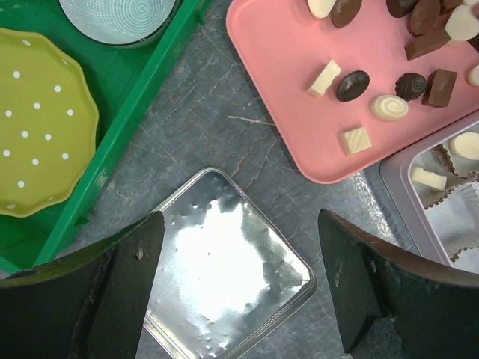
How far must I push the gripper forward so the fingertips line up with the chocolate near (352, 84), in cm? About 17.9 centimeters
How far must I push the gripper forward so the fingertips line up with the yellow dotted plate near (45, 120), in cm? About 17.3 centimeters
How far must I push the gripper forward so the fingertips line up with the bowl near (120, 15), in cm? About 23.7 centimeters
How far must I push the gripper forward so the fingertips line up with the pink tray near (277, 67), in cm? About 21.1 centimeters
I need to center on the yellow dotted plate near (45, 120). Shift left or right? Left
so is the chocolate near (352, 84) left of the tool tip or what No
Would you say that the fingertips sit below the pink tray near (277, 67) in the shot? Yes
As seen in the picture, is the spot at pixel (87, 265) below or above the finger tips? Below
